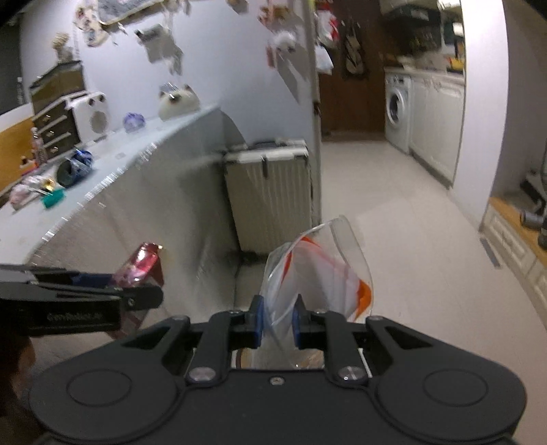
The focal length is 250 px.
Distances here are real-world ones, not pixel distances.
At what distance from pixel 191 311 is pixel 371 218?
121.0 cm

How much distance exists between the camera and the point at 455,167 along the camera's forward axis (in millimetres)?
1480

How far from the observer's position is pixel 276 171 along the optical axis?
966mm

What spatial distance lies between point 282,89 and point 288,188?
0.45 metres

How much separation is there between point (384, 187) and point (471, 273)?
96.9cm

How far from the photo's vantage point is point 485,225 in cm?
118.3

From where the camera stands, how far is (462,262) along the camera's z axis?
3.545 ft

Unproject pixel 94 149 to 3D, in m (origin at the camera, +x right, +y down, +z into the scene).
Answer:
(-0.702, -0.336, 0.731)

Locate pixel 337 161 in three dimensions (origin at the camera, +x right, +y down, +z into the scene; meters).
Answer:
(0.539, -0.721, 2.284)

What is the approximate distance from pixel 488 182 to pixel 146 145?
5.450 feet

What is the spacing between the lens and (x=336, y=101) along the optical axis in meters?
2.75

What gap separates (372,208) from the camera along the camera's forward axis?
5.138 ft

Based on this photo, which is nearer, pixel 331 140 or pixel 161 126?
pixel 161 126

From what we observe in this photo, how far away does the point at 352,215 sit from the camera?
4.997ft

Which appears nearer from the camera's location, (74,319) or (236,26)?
(74,319)

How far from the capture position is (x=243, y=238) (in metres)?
1.17

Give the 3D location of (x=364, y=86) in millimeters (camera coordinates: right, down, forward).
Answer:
(1029, -1853, 2588)

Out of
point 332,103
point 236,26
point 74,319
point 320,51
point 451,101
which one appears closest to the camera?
point 74,319

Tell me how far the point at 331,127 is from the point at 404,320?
2.69 metres

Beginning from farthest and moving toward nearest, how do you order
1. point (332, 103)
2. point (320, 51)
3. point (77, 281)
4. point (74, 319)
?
point (332, 103) > point (320, 51) > point (77, 281) > point (74, 319)

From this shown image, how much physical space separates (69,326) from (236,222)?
1037 millimetres

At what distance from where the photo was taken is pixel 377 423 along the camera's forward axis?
0.126 feet

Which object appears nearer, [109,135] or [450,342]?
[450,342]
